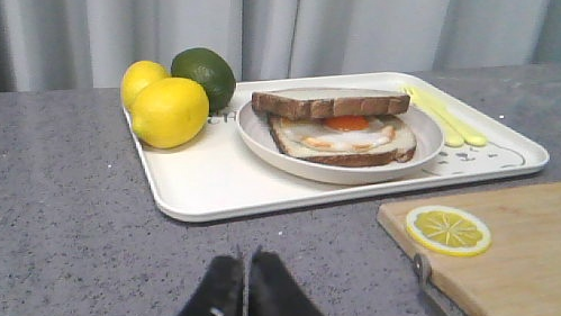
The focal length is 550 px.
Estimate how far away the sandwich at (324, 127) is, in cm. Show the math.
Real size ≈ 13.6 cm
Edge pixels: (269, 127), (408, 127)
Apparent size = 408 - 269 = 139 px
Distance = focal length * real size / apparent size = 550 * 13.6 / 139 = 53.8 cm
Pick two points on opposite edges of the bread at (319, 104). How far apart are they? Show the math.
Real size ≈ 15.1 cm
Edge pixels: (252, 104), (408, 104)
Apparent size = 408 - 252 = 156 px
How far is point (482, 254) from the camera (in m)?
0.378
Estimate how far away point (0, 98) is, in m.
0.625
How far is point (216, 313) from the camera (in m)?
0.092
